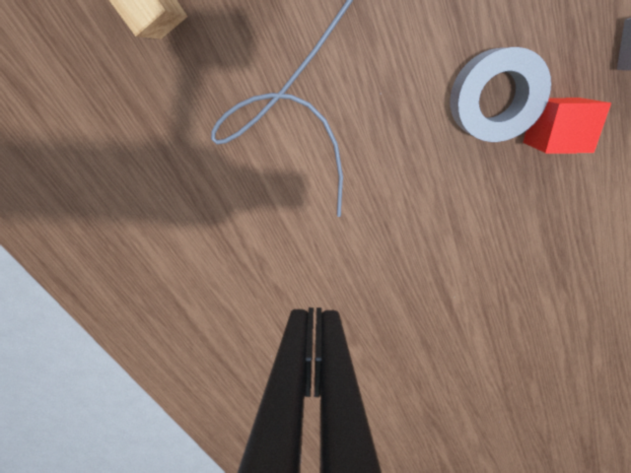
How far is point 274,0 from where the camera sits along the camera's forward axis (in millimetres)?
227

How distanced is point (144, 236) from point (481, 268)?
0.998 feet

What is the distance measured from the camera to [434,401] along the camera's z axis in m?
0.40

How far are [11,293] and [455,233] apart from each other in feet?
6.24

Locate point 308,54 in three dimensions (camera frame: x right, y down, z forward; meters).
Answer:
(-0.005, -0.126, 0.241)

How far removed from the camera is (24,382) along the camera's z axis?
5.850 ft

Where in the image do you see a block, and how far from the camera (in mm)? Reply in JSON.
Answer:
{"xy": [568, 125], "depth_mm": 225}

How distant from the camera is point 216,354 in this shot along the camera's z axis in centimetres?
37.6

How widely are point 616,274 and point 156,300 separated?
16.88 inches

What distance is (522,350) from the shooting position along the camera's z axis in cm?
35.6

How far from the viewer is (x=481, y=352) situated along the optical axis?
1.179 feet

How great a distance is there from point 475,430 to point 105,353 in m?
1.75

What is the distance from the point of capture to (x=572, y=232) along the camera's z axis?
0.963ft

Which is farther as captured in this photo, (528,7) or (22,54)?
(22,54)

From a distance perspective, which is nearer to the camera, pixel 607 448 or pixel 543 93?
pixel 543 93

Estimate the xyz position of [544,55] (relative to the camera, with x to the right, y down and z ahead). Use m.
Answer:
(0.155, -0.122, 0.235)

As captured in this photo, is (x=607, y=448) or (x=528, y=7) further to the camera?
(x=607, y=448)

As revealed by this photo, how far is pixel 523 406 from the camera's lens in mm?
394
